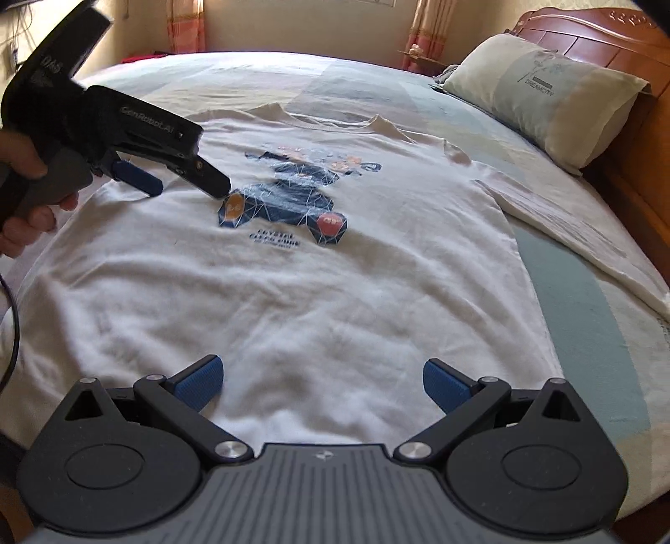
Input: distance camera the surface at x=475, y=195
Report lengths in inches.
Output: The depth is 12.1 inches.
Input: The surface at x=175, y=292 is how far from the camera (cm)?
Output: Close to 18.3 centimetres.
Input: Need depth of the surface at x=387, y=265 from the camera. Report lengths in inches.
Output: I'd estimate 8.8 inches.
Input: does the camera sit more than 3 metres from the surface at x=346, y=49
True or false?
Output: False
